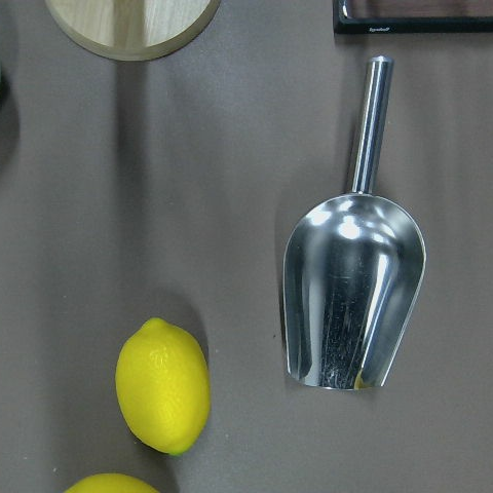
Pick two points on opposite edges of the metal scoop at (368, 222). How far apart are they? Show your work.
Real size ≈ 7.7 cm
Endpoints: (299, 222), (414, 222)
Size in pixels = 414 − 299 = 115 px
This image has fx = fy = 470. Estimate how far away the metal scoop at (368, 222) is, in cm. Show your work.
Depth = focal length × real size ÷ size in pixels = 470 × 7.7 ÷ 115 = 31.5 cm
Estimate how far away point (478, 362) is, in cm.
36.0
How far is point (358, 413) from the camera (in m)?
0.360
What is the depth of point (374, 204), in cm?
32.6
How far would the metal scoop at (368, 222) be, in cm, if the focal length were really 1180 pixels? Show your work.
Depth = focal length × real size ÷ size in pixels = 1180 × 7.7 ÷ 115 = 79.0 cm
